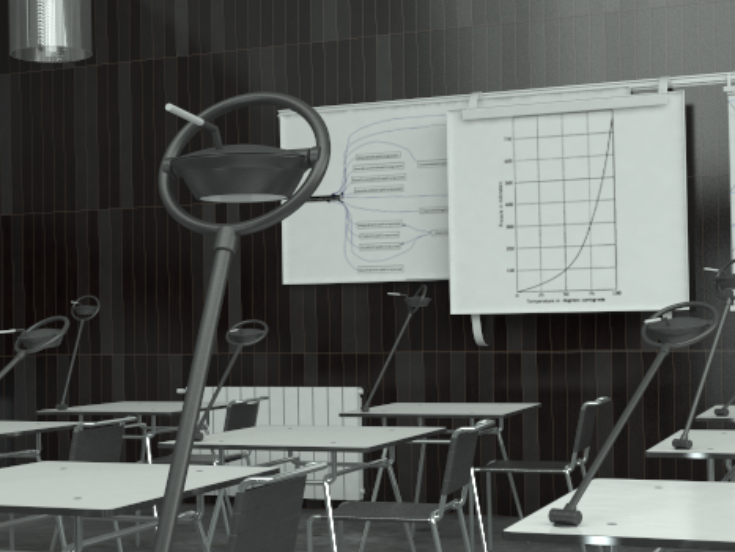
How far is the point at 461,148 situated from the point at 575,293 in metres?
0.96

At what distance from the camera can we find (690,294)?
7208 millimetres

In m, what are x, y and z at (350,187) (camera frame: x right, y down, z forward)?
(-0.10, -0.49, 7.77)

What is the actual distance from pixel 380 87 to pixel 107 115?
171 centimetres

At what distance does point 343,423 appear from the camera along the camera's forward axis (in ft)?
25.2

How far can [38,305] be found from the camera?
8409 millimetres

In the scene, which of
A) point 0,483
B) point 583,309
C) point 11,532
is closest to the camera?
point 0,483

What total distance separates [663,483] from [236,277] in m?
5.11

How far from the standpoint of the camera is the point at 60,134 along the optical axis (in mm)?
8415

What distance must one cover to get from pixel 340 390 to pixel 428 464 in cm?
62

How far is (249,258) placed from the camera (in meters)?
7.98

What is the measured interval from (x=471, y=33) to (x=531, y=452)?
2.26 metres

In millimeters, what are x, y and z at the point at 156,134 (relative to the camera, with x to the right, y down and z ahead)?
(-1247, -838, 8208)

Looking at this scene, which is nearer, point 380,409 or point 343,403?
point 380,409

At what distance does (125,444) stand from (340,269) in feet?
5.62

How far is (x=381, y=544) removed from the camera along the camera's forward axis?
6.50 m

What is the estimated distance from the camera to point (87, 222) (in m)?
8.32

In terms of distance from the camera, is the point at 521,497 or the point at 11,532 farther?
the point at 521,497

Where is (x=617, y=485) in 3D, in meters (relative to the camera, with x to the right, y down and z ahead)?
(0.54, 0.45, 3.08)

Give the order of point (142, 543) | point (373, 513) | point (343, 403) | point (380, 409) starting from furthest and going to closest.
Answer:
point (343, 403) > point (142, 543) > point (380, 409) > point (373, 513)

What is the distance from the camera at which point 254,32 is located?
8.06 metres

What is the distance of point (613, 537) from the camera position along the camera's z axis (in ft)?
7.58

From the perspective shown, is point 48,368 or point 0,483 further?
point 48,368
